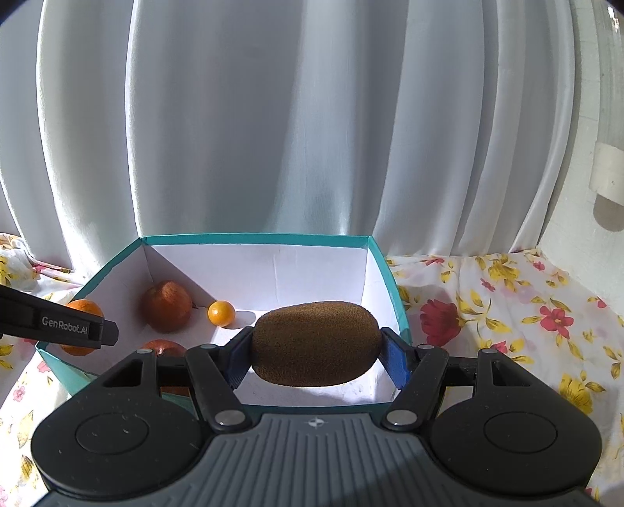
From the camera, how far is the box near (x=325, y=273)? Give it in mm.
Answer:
333 mm
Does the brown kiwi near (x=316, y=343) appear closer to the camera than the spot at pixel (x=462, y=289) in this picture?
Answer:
Yep
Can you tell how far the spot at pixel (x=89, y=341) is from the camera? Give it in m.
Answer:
0.12 m
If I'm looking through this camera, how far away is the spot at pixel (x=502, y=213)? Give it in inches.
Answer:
18 in
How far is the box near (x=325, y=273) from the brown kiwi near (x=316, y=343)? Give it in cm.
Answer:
22 cm
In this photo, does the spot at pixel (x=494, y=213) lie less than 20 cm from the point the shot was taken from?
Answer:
Nope
